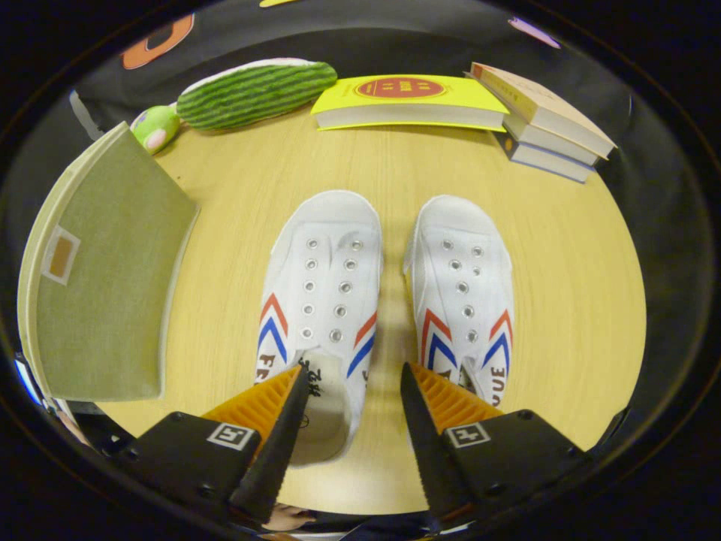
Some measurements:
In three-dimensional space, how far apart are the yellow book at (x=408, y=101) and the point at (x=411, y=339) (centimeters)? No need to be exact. approximately 34 centimeters
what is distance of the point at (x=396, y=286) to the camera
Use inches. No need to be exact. approximately 8 inches
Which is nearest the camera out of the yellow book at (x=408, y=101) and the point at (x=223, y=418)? the point at (x=223, y=418)
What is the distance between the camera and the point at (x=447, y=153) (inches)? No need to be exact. approximately 11 inches
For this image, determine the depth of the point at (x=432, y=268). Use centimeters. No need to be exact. approximately 17 centimeters
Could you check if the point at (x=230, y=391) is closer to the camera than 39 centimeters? yes
